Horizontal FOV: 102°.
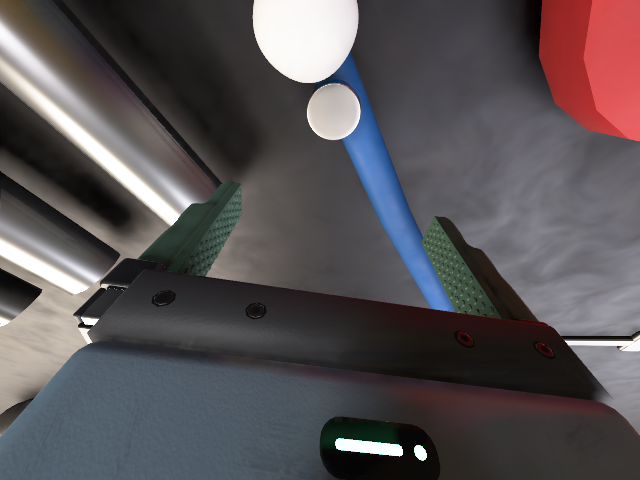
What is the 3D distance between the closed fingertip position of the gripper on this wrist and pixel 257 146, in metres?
0.102

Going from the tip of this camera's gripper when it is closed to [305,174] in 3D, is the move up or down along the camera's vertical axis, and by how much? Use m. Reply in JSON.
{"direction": "up", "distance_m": 0.041}

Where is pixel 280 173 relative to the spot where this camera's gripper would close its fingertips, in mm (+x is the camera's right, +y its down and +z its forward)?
(-44, -43, 71)

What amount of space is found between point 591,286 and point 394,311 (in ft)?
1.242

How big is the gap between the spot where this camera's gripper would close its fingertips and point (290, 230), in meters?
0.122

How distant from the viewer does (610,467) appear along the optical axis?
44 millimetres

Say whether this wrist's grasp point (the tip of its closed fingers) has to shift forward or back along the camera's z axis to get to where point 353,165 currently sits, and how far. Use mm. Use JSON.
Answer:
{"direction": "forward", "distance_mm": 62}

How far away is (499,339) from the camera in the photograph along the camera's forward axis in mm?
64

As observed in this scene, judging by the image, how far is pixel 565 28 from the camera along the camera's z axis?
0.405ft

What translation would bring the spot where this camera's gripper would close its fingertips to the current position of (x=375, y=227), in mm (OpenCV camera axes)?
(46, 2, 106)

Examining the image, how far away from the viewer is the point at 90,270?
24.3 cm

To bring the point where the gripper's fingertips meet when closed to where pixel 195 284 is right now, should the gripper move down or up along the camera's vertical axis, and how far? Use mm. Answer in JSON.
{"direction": "down", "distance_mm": 26}

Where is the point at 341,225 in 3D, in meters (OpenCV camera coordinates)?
(0.022, -0.015, 0.258)

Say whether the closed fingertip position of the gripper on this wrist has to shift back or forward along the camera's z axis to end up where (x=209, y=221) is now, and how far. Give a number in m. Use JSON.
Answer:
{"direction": "back", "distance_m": 0.044}

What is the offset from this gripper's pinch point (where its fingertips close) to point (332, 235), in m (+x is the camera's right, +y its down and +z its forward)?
(0.003, 0.010, 0.117)

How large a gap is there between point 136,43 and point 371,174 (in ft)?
0.588

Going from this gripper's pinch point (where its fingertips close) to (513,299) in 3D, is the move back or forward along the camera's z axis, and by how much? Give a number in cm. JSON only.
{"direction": "back", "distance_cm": 5.4}

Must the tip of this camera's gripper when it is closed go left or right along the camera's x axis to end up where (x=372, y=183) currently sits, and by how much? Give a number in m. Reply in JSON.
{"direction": "right", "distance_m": 0.033}

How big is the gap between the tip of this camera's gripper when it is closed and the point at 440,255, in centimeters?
6.0

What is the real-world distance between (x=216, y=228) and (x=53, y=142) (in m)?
0.218
